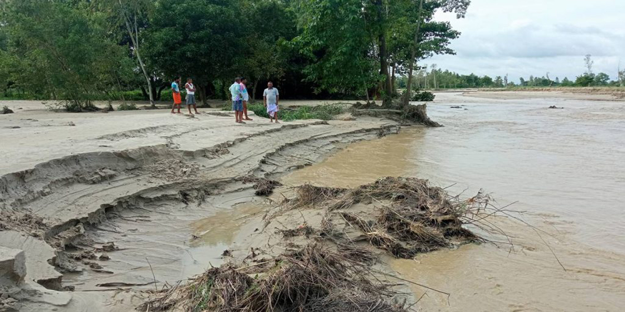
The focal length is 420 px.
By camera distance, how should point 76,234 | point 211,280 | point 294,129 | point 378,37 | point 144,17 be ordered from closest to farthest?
point 211,280 → point 76,234 → point 294,129 → point 378,37 → point 144,17

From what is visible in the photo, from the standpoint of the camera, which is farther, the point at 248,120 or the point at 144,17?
the point at 144,17

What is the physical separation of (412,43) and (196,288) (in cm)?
2217

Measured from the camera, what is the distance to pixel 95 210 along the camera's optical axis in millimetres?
5535

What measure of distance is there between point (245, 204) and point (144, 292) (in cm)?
349

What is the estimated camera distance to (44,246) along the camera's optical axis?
4082mm

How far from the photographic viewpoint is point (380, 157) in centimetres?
1248

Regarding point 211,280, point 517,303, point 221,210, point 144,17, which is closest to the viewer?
point 211,280

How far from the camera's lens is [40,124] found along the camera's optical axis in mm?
12516

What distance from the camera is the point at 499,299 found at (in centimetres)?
413

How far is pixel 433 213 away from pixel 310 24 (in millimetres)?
17083

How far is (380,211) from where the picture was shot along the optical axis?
5.77 meters

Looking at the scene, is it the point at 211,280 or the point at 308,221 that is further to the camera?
the point at 308,221

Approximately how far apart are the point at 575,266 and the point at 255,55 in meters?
24.1

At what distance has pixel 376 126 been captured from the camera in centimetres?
1884

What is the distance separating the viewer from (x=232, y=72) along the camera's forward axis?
83.9 ft

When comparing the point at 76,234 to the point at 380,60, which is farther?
the point at 380,60

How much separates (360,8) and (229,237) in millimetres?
17300

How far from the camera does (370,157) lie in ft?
41.1

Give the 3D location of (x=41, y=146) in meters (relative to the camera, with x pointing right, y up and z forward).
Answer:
(-4.63, 0.16, 7.11)

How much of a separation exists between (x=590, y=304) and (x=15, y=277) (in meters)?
5.04

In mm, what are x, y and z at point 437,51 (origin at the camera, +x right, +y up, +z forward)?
(7974, 6681, 26500)

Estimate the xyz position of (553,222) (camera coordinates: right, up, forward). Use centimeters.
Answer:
(376, -104, 649)
